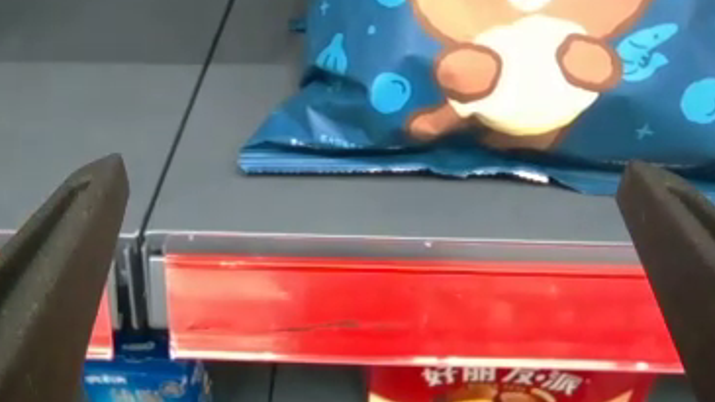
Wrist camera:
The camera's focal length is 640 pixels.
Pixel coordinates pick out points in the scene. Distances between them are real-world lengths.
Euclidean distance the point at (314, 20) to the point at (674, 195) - 7 in
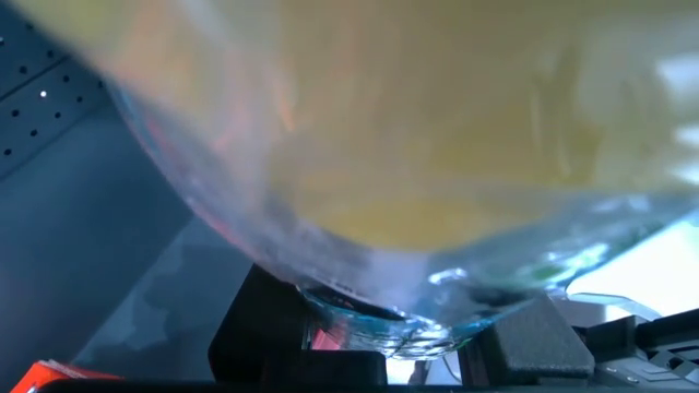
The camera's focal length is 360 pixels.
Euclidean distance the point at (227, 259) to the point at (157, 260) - 2 in
